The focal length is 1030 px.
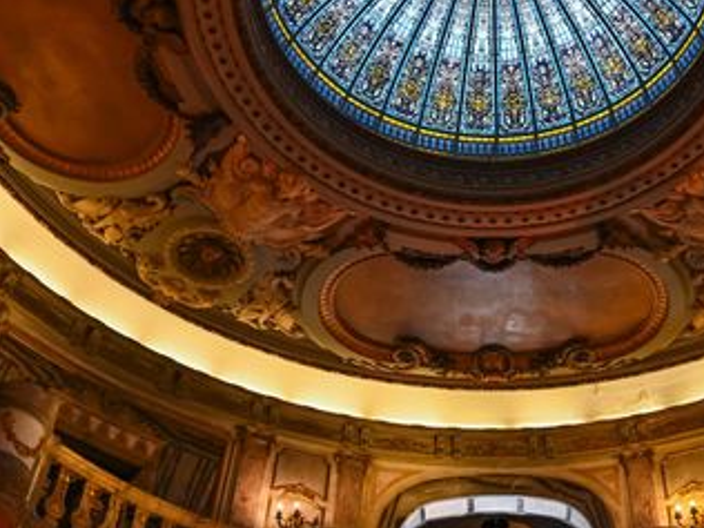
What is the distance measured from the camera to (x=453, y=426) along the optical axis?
15872 millimetres

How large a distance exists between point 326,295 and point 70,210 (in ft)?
11.8

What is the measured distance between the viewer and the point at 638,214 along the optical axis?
1341cm

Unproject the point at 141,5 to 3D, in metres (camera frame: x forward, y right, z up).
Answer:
(11.80, -2.32, 2.89)

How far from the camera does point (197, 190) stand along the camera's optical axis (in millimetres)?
13739

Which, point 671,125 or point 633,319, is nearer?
point 671,125

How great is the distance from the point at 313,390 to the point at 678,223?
6106mm

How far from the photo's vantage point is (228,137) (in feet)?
42.8

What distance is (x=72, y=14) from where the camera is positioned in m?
12.4

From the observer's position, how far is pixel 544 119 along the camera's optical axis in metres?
14.3

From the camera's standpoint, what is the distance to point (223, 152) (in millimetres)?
13257

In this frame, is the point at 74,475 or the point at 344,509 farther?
the point at 344,509

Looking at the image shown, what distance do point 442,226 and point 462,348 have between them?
8.94ft

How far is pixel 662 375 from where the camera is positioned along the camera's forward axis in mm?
15406

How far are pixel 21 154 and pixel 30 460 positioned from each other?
4.37m

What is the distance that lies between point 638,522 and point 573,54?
6537mm

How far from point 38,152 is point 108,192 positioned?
98 cm

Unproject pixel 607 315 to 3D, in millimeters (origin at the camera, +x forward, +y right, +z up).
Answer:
(14964, 3760, -764)

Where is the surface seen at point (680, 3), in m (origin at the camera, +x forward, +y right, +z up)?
(13.03, 4.31, 3.44)

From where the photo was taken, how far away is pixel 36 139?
13.5 meters

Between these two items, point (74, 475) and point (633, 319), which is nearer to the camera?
point (74, 475)
